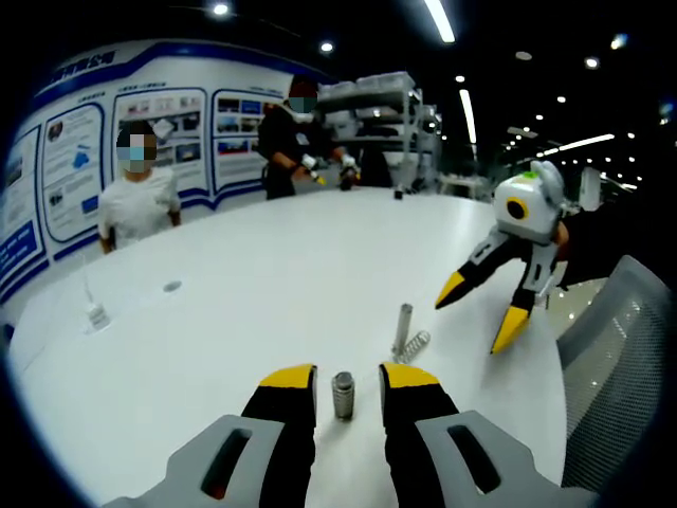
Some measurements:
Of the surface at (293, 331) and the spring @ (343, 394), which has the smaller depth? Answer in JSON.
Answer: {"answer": "spring @ (343, 394)"}
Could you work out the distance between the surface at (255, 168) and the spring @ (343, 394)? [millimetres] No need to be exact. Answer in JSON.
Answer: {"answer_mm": 2506}
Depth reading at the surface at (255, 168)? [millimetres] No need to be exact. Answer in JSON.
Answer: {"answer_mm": 2180}
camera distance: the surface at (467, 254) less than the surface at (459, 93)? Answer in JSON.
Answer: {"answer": true}
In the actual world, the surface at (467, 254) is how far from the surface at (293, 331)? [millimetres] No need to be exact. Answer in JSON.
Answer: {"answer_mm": 415}
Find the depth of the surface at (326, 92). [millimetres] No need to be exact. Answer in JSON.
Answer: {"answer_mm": 2226}
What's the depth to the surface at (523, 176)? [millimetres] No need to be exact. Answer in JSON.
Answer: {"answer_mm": 173}
